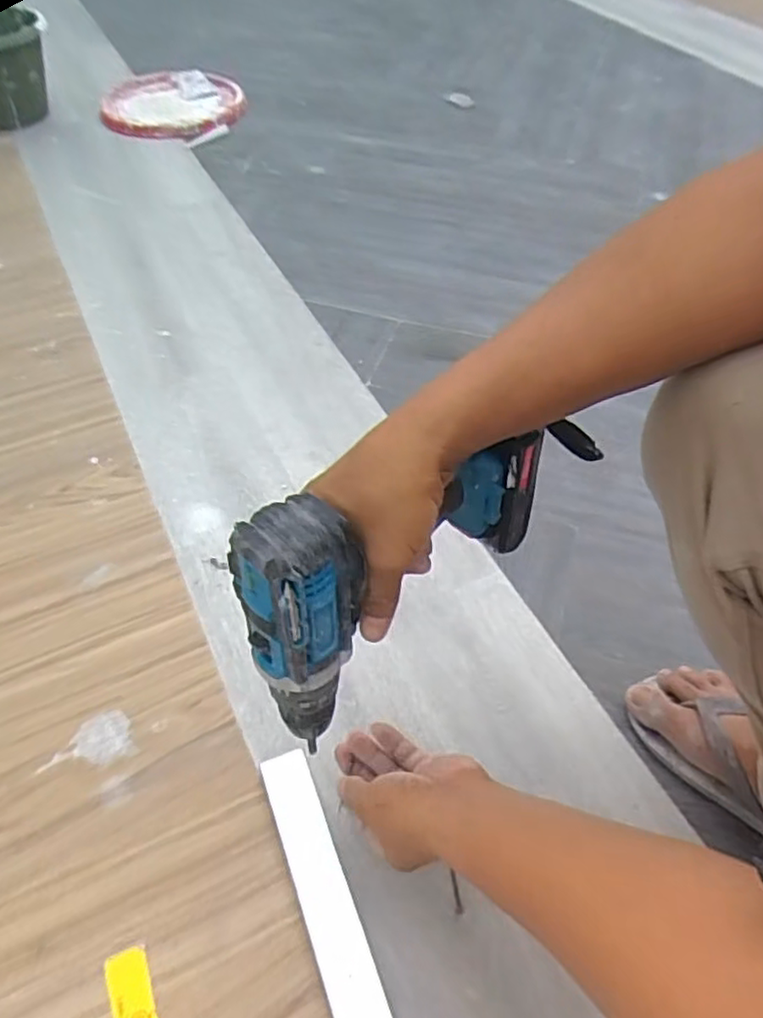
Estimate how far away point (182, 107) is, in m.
1.494
